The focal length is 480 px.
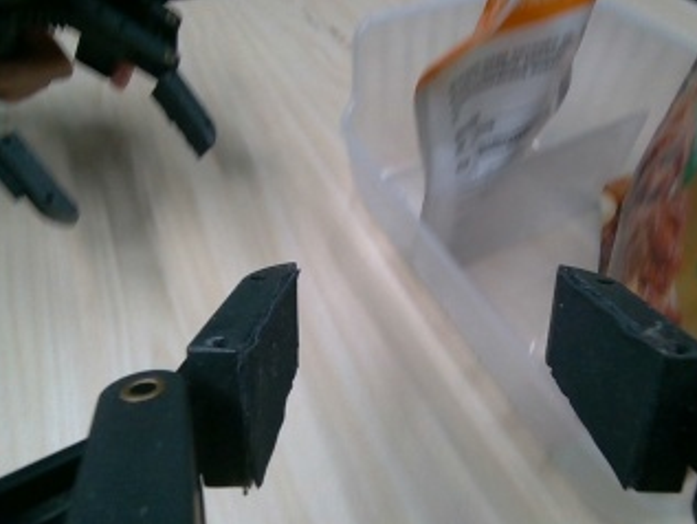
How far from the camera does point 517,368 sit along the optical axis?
17.3 centimetres

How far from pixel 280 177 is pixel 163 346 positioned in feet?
0.40

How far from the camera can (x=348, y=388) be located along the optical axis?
0.685 feet

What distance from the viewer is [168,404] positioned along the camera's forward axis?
0.06 meters

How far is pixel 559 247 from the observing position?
25.2 cm

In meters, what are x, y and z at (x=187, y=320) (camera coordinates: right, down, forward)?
(-0.076, 0.028, 0.234)

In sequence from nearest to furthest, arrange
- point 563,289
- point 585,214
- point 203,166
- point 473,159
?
1. point 563,289
2. point 473,159
3. point 585,214
4. point 203,166

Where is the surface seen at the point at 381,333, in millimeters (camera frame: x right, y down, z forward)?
(16, 34, 225)

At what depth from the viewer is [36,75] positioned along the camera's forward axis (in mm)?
253

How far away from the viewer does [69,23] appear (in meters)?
0.22

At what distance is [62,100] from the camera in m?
0.36

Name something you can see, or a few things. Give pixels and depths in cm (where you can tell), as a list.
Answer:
- blurred white pouch (495,97): 17.2 cm
- clear plastic bin (462,271)

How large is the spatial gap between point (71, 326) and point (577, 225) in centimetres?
26.6

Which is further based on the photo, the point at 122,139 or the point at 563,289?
the point at 122,139

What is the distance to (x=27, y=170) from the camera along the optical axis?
0.20 m

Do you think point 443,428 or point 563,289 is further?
point 443,428

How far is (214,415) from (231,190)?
235 mm

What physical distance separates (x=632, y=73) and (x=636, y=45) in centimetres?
1.3
